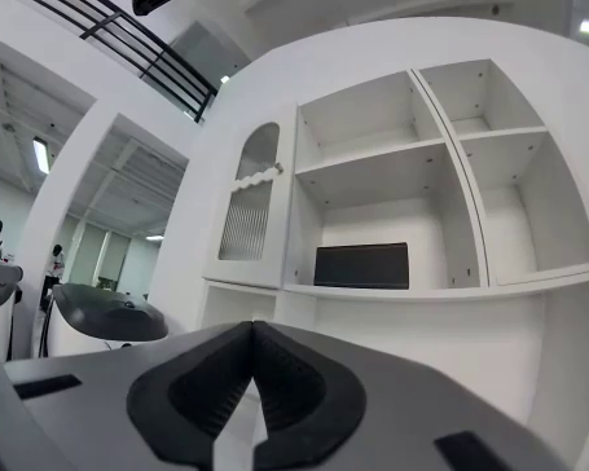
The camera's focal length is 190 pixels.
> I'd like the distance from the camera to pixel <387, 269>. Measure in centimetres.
39.2 cm.
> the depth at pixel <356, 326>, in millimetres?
576 mm.
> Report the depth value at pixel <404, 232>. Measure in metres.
0.587 m.
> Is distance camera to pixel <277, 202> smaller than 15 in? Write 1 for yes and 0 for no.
0
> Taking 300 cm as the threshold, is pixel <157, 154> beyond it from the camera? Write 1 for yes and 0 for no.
0
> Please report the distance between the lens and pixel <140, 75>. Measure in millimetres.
1360 mm.
